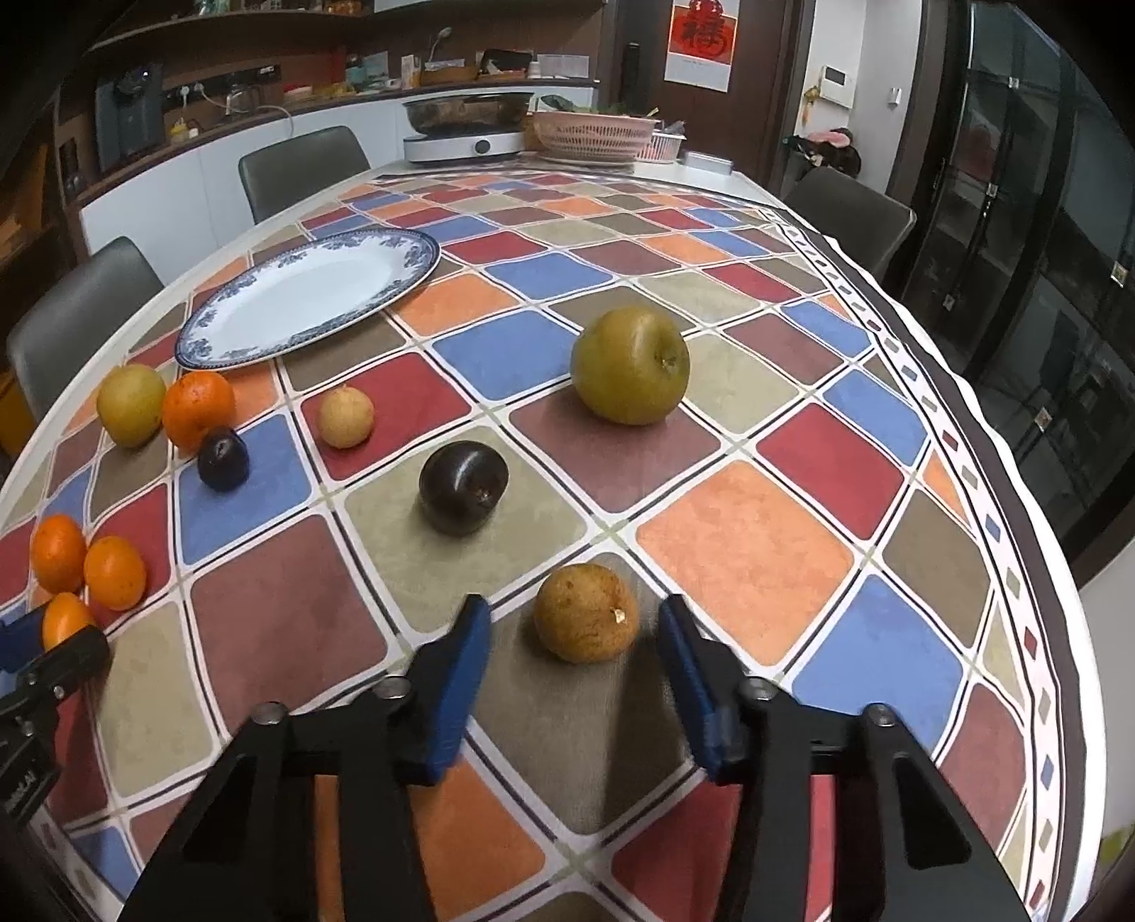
which farther the green-brown pear or the small brown fruit seen at (x=584, y=613)	the green-brown pear
the green-brown pear width (real)	48 millimetres
measured depth of the small tan fruit seen at (x=346, y=418)	152 millimetres
required jaw opening for the small brown fruit seen at (x=584, y=613)	29 millimetres
